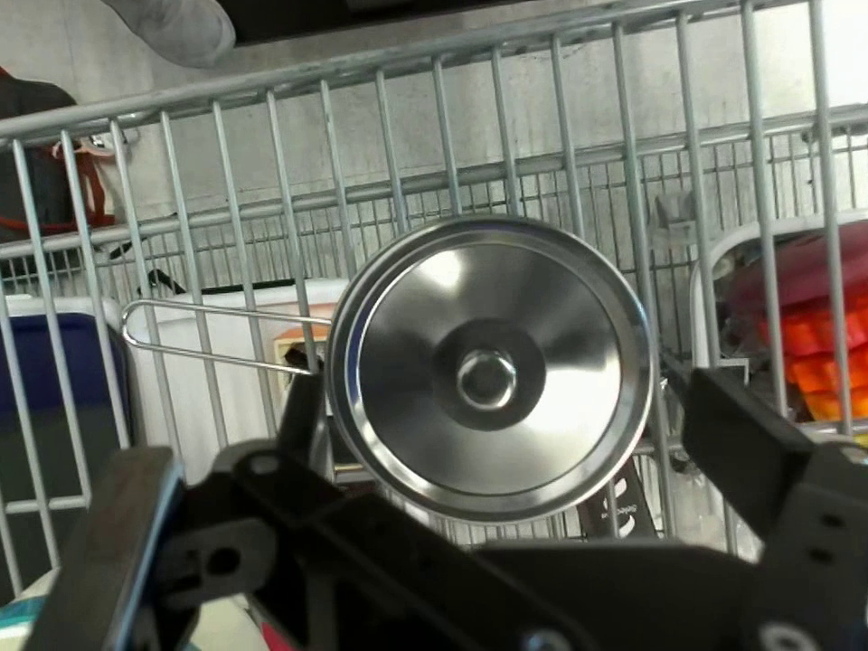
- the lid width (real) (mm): 110
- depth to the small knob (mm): 224
